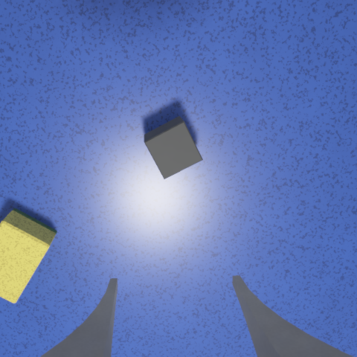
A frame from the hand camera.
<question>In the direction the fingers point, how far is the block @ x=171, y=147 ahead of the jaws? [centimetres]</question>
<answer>20.7 centimetres</answer>
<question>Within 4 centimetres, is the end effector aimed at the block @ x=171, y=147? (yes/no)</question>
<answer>yes</answer>
